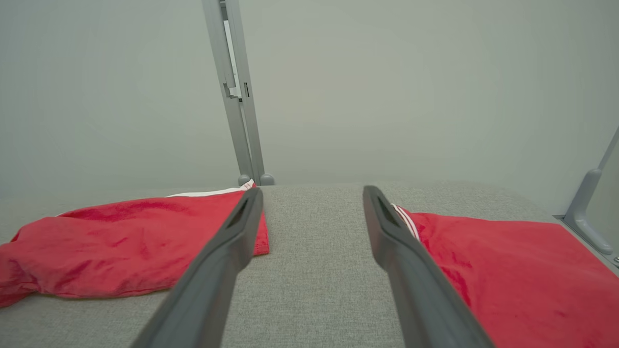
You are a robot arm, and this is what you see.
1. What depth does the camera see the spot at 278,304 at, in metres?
Estimated at 0.228m.
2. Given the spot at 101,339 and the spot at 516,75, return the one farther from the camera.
I think the spot at 516,75.
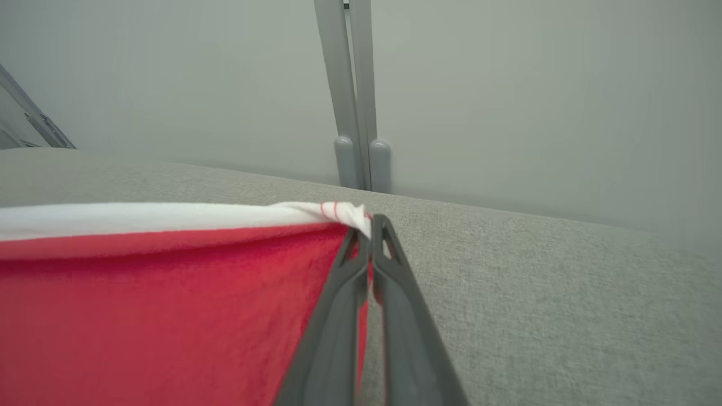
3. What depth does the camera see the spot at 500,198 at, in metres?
Estimated at 0.500m.
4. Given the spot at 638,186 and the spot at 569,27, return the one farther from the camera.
I think the spot at 638,186.
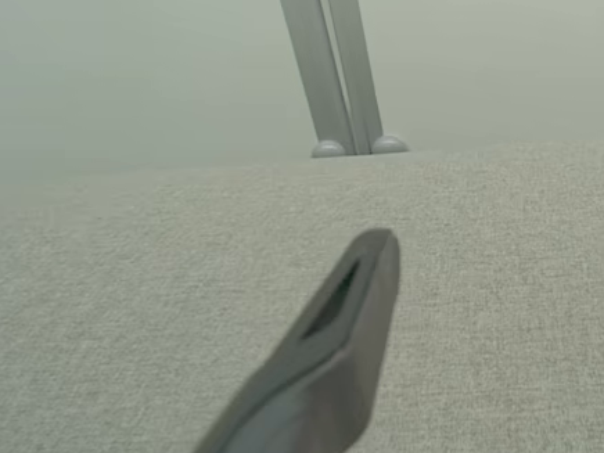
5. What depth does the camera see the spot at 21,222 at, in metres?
Estimated at 0.472m.
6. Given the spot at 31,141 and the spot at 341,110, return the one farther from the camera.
I think the spot at 31,141.
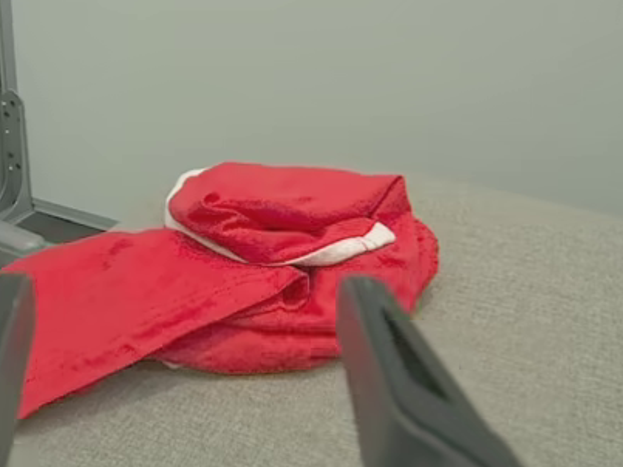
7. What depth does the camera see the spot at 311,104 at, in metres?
Estimated at 0.876m.
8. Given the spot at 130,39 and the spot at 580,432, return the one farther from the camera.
I think the spot at 130,39.
